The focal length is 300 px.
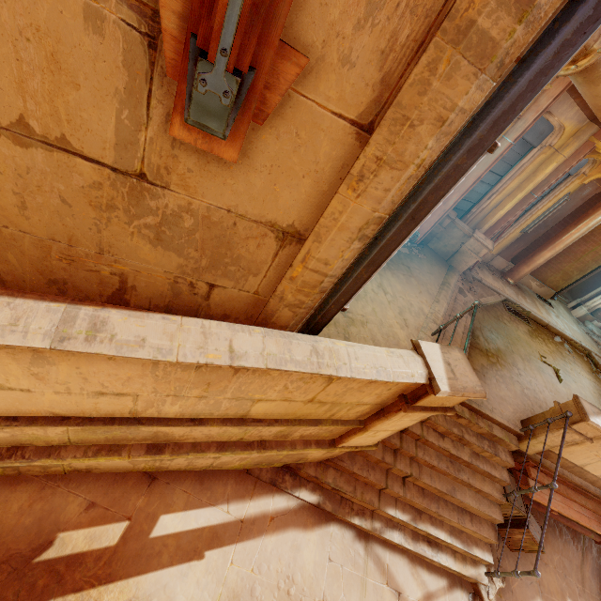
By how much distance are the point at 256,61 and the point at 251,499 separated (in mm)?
5100

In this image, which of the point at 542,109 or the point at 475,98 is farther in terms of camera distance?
the point at 542,109

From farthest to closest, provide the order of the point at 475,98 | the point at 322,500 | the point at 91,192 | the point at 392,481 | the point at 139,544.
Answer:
the point at 392,481, the point at 322,500, the point at 139,544, the point at 91,192, the point at 475,98

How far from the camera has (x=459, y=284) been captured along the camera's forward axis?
9.04 metres

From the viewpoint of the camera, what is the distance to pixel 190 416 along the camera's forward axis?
270 cm

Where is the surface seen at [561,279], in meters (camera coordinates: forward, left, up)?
(11.25, -9.76, 0.79)

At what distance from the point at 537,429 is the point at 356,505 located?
3.91 m

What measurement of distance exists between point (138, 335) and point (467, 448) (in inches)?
252

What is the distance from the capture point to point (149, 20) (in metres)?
1.11

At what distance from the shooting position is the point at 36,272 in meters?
1.96

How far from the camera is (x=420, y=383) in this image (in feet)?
9.59

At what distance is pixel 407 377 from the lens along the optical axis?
106 inches

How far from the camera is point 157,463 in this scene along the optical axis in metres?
3.66

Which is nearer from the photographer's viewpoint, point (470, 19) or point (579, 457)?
point (470, 19)

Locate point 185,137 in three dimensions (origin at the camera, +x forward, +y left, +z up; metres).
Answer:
(1.35, 0.52, 0.73)

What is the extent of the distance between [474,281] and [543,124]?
4480 millimetres

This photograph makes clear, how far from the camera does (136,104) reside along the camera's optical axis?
51.3 inches

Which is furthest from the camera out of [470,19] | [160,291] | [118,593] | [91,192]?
[118,593]

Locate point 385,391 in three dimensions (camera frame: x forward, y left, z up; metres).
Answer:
(2.94, -0.83, -0.89)

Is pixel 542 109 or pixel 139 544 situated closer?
pixel 139 544

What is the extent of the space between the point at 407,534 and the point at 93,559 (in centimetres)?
465

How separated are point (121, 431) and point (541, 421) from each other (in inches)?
284

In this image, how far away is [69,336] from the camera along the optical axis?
1.63 m
